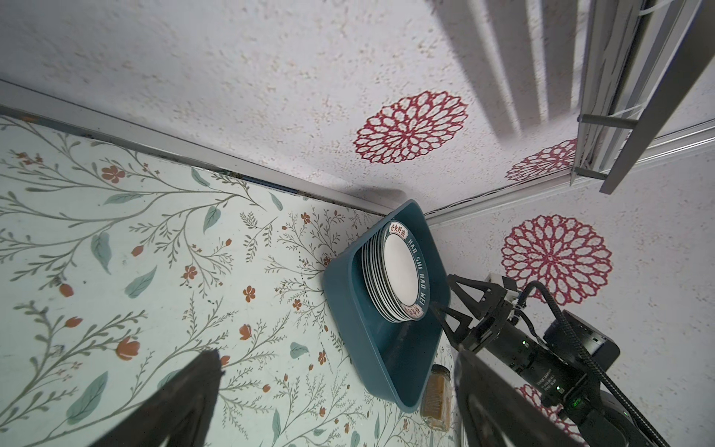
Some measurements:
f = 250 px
In this picture, the teal plastic bin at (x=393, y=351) is left of the gripper or right?
Answer: Right.
What's the approach-axis offset to the teal plastic bin from the fingertips (inches)?
Answer: Approximately 10.2 inches.
